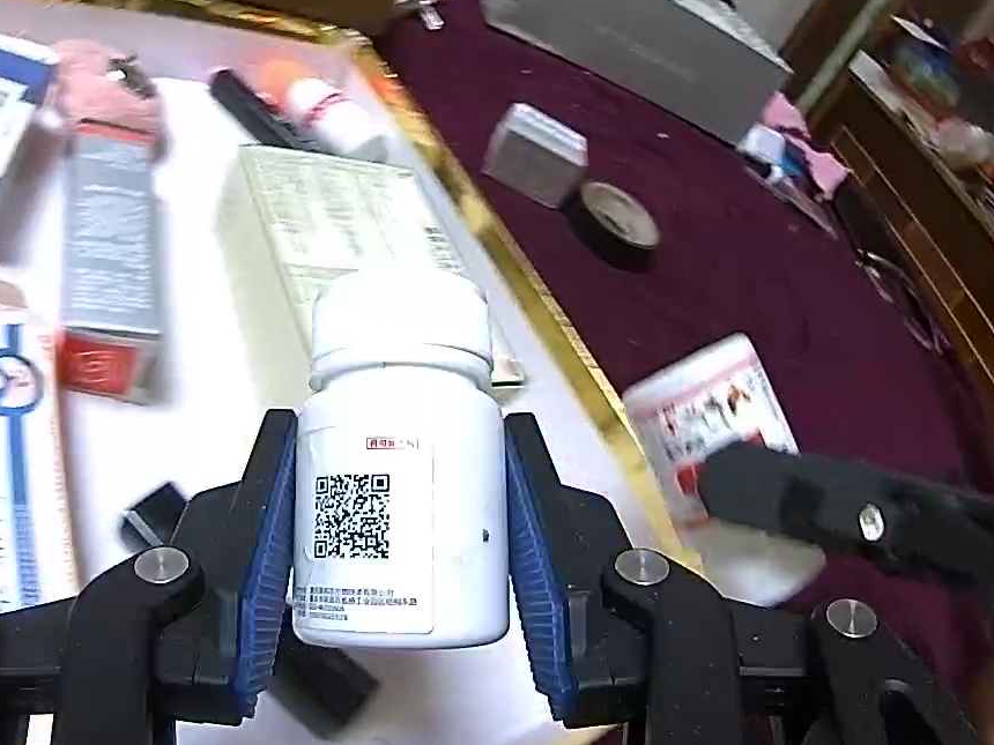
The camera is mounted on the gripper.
Operator: Depth-wise, which is further back, the grey box located at (112, 259) or the white bottle located at (401, 462)?
Robot: the grey box
Operator: For a two-finger grasp, how wide is the white bottle located at (401, 462)?
Robot: 30 millimeters
Operator: What's the depth of the tape roll in this frame?
Robot: 420 millimeters
